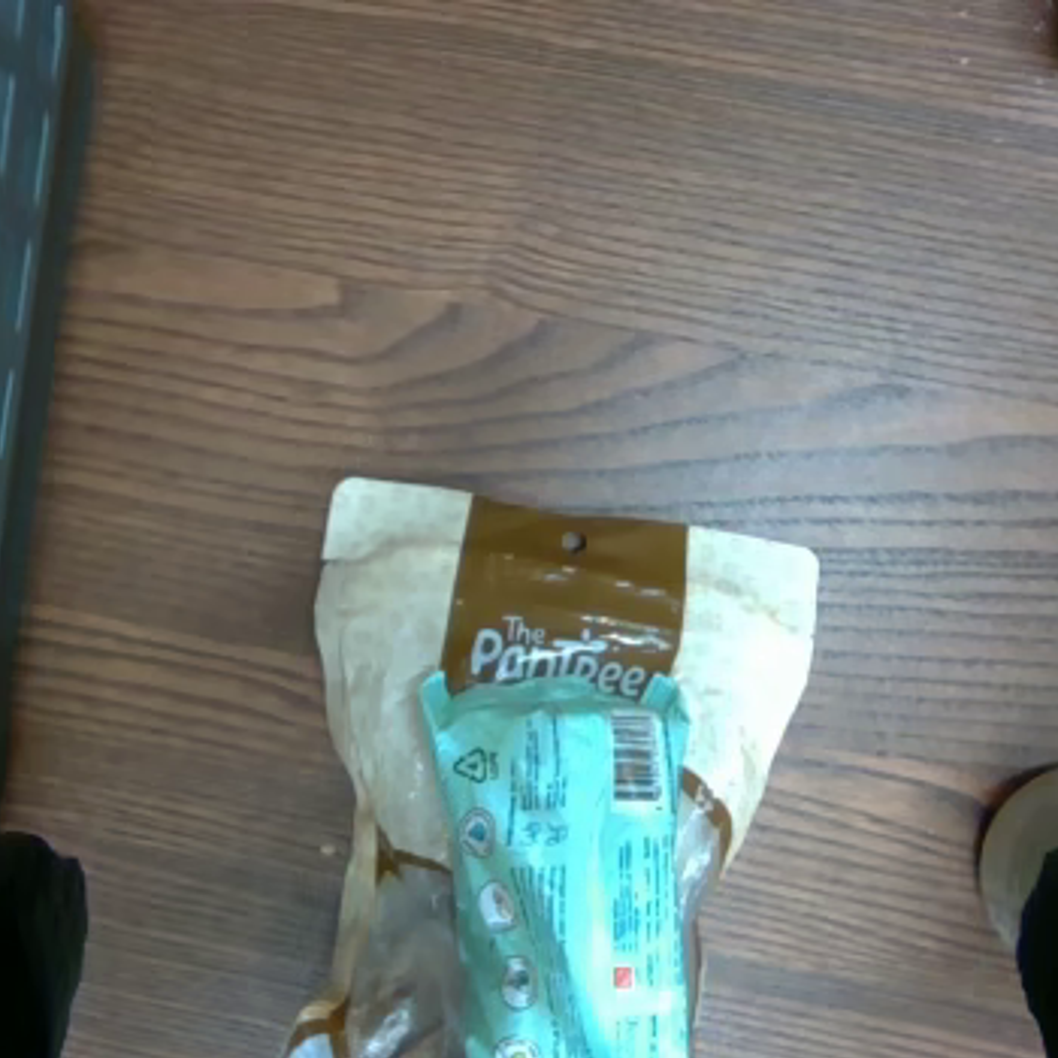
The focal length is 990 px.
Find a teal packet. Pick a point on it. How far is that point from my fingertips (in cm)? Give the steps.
Where the fingertips would meet: at (531, 893), depth ≈ 9.5 cm
Teal packet: at (560, 757), depth ≈ 26.6 cm
Ahead = object depth - fingertip depth = 26.6 - 9.5 = 17.1 cm
Right of the fingertips ≈ 0.6 cm
Down from the fingertips ≈ 2.3 cm
Straight-line distance = sqrt(ahead^2 + right^2 + down^2) = sqrt(17.1^2 + 0.6^2 + 2.3^2) = 17.3 cm
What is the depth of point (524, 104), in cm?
31.8
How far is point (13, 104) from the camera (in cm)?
25.1
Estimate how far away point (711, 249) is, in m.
0.316
